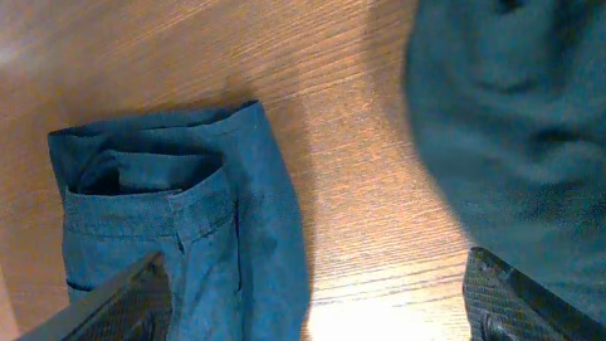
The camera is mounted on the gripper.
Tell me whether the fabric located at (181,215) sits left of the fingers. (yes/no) Yes.
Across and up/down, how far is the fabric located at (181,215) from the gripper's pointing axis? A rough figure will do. Left 10 cm, down 12 cm.
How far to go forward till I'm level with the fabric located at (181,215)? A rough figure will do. Roughly 17 cm.
